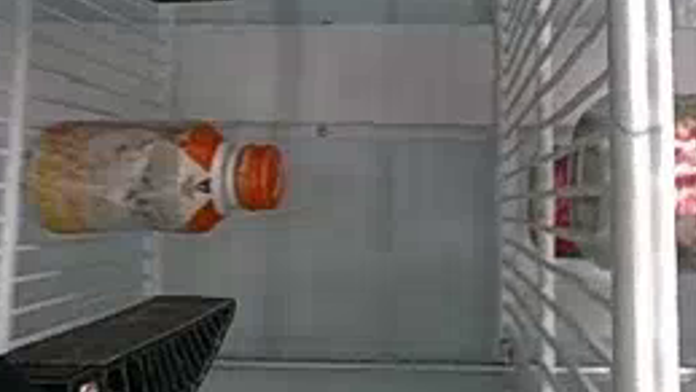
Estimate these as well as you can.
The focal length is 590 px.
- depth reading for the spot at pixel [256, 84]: 501 millimetres
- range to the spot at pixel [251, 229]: 508 millimetres
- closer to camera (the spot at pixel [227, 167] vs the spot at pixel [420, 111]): the spot at pixel [227, 167]
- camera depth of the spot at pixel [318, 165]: 500 millimetres
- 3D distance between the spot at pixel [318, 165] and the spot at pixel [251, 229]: 77 millimetres
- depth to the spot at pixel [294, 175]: 503 millimetres
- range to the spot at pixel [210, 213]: 336 millimetres
